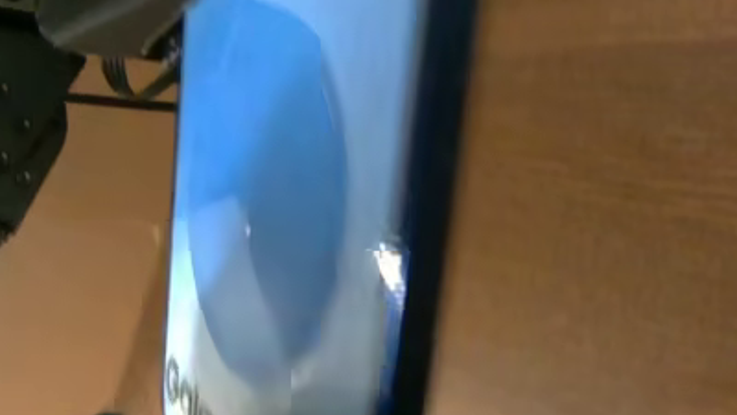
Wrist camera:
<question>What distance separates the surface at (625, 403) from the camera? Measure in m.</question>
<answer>0.340 m</answer>
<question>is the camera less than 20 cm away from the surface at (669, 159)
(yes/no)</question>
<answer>No</answer>
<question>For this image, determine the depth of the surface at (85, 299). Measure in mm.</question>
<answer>862 mm</answer>
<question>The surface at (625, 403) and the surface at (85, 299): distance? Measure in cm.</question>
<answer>77.2 cm</answer>
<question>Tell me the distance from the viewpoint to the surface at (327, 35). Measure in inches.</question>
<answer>2.7 in</answer>
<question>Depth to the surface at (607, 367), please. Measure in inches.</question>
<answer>13.9 in</answer>
